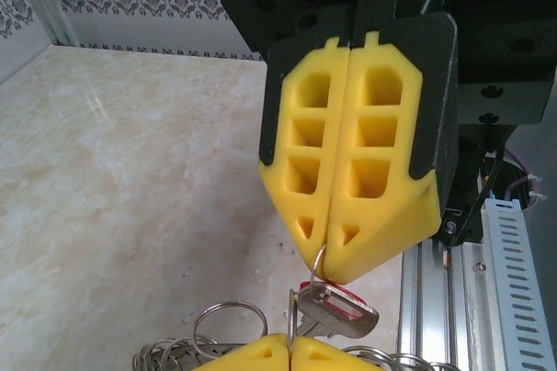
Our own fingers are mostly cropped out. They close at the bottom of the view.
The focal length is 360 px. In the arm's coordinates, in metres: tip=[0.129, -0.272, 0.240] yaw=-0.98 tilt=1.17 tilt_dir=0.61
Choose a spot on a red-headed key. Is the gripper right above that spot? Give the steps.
Red-headed key: pixel (336, 312)
Where the gripper would land: below the image
Gap right in the image ≈ 0.013 m
Gap up in the image ≈ 0.014 m
Image right, in the arm's axes = (cos(yaw), sin(yaw)) = (cos(-0.98), sin(-0.98)) = (0.557, -0.830)
Image up, in the arm's axes = (-sin(yaw), cos(yaw)) = (0.830, 0.557)
Move = gap right * image right + gap up * image up = 0.013 * (0.557, -0.830) + 0.014 * (0.830, 0.557) = (0.019, -0.003) m
Target = tip + move = (0.129, -0.272) + (0.019, -0.003) = (0.148, -0.275) m
Length of the move = sqrt(0.019^2 + (-0.003)^2) = 0.019 m
Lined up (within 0.02 m)? 0.019 < 0.02, so yes
